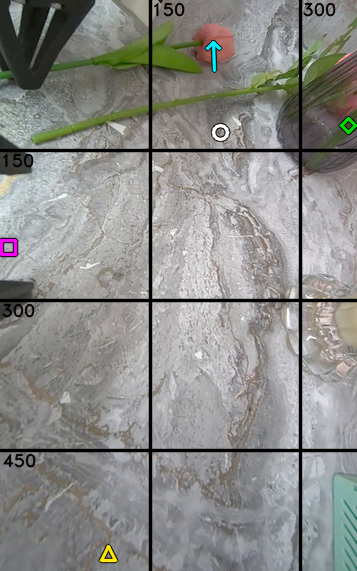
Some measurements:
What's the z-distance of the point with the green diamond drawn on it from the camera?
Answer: 24.7cm.
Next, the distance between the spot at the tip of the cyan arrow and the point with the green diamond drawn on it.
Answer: 15.9cm.
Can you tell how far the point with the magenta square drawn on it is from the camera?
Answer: 17.6cm.
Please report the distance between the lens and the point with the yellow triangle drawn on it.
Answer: 18.2cm.
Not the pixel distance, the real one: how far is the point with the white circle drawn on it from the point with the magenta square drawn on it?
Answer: 21.7cm.
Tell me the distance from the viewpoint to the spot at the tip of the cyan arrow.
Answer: 24.7cm.
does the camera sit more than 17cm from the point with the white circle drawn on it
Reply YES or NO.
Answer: YES.
